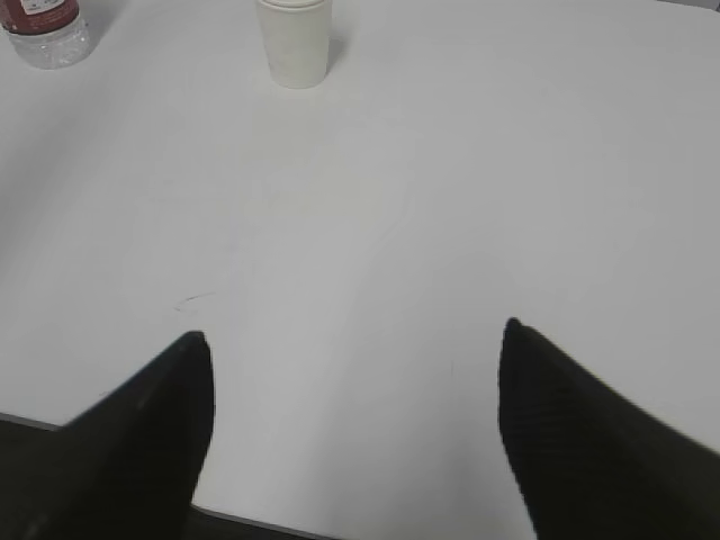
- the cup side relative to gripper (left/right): left
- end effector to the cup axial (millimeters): 367
